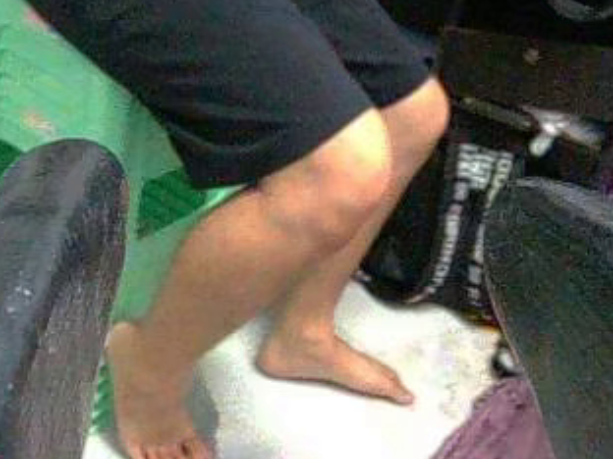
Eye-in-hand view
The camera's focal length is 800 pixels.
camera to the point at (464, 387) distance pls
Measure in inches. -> 48.5
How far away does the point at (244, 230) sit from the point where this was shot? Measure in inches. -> 29.2
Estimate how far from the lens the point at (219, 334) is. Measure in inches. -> 32.7
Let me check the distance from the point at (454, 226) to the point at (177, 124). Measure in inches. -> 25.6
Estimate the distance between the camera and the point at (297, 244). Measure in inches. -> 28.9
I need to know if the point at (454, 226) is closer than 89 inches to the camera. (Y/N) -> Y
